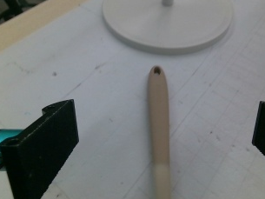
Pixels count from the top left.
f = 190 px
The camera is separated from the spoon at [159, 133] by 0.181 meters.
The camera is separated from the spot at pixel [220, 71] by 0.236 meters.
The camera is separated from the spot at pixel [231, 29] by 0.276 meters.
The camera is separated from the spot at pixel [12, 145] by 0.060 meters.
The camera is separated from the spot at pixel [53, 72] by 0.249 meters.
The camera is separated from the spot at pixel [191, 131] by 0.197 meters.
